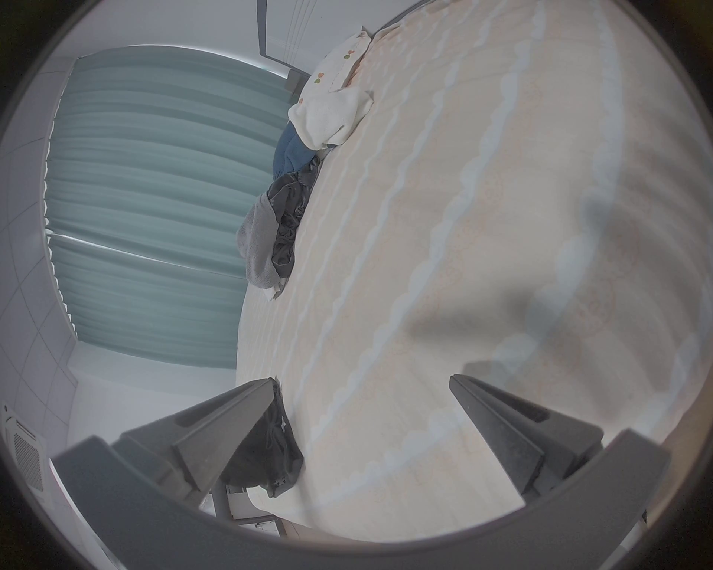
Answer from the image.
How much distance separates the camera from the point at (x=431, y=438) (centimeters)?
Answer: 9.9
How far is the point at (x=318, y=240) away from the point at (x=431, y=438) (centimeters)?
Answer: 29.1
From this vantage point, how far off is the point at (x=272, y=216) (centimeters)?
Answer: 39.7
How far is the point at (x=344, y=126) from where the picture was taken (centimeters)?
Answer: 27.7
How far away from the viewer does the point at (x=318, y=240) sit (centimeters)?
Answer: 30.7
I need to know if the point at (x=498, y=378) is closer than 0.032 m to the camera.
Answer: no
